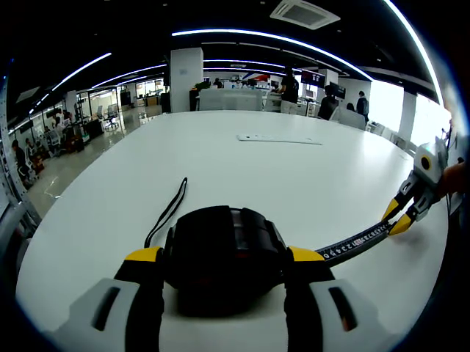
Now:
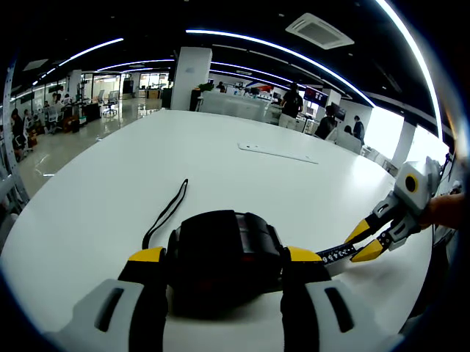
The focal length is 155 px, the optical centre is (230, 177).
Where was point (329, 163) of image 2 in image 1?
[335, 142]
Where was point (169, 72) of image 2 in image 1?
[163, 77]
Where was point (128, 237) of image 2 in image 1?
[131, 243]
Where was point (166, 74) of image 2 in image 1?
[161, 79]
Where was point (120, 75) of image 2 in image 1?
[115, 88]
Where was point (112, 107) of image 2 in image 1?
[113, 120]
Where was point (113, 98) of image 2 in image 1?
[112, 112]
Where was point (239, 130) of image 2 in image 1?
[239, 122]
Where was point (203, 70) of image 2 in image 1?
[197, 70]
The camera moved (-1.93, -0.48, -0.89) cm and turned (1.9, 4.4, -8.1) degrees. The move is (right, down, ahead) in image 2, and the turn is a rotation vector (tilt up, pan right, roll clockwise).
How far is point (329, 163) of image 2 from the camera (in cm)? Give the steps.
In image 1: (335, 142)
Lens distortion: too large to triangulate
Depth ≈ 53.9 cm
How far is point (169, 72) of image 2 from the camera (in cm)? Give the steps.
In image 1: (163, 77)
Lens distortion: too large to triangulate
Depth ≈ 436.4 cm
